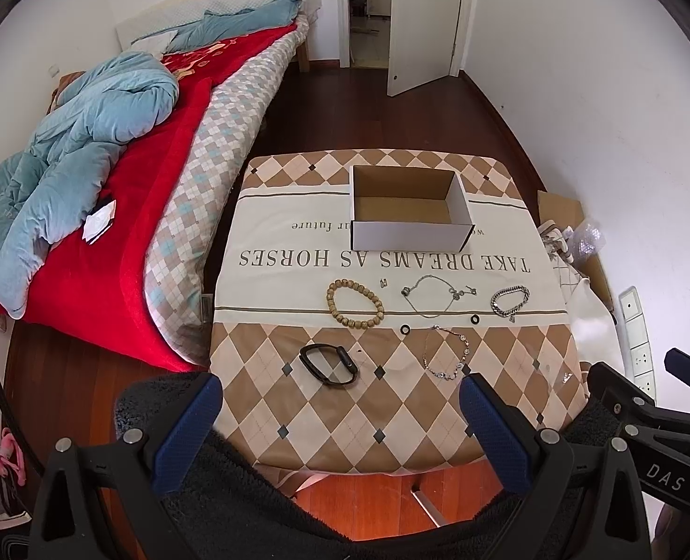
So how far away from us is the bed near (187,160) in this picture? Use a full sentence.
The distance between the lens and the bed near (187,160) is 542 millimeters.
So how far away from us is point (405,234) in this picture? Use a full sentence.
The distance between the lens and point (405,234) is 406 millimeters.
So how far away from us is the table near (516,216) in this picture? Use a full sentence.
The distance between the lens and the table near (516,216) is 484 millimeters.
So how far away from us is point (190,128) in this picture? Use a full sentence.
The distance between the lens and point (190,128) is 571 millimeters.
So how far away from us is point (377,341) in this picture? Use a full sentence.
The distance between the lens and point (377,341) is 378 millimeters.
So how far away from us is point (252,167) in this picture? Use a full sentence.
The distance between the lens and point (252,167) is 551 millimeters.
